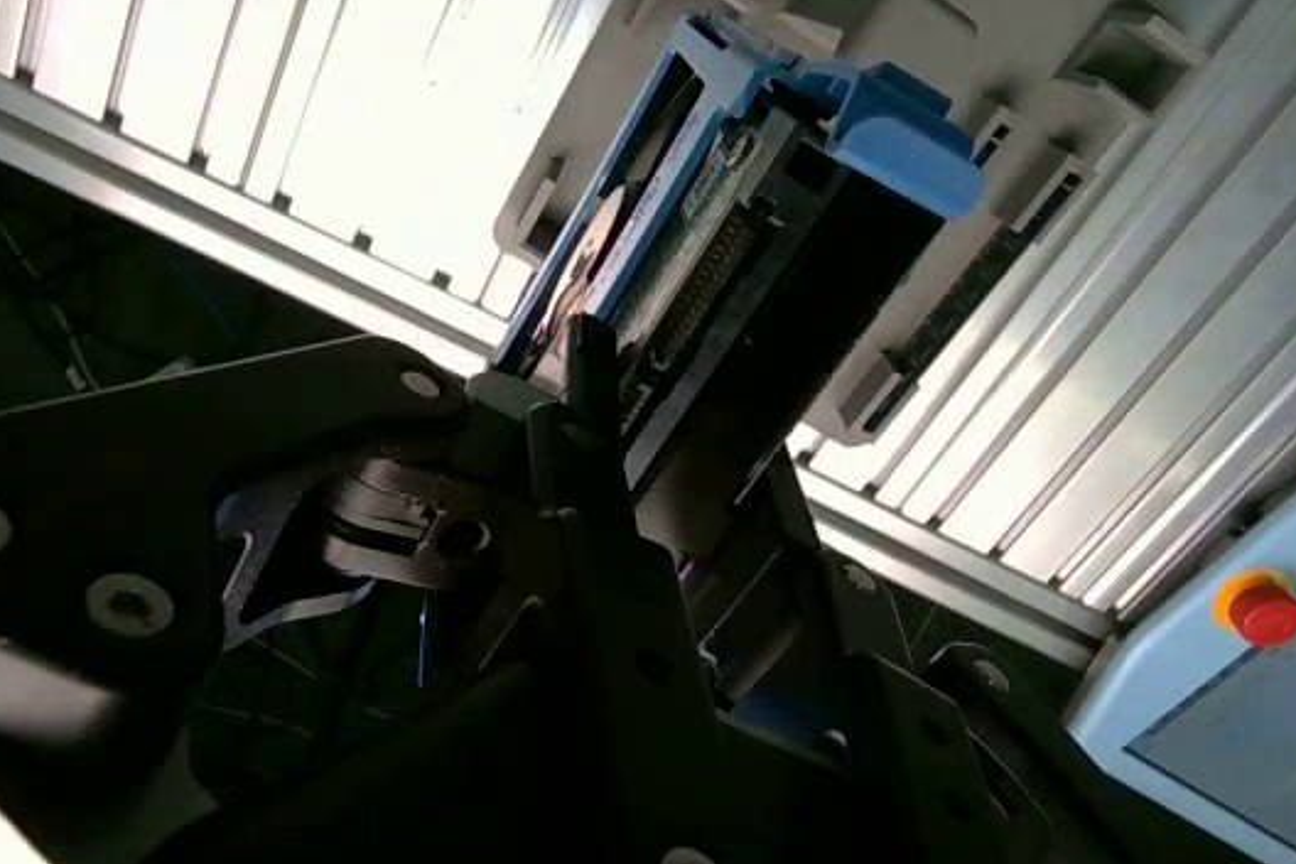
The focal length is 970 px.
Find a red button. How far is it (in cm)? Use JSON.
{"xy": [1267, 614], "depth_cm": 45.7}
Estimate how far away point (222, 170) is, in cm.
43.3
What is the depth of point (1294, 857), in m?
0.560
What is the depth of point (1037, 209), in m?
0.396
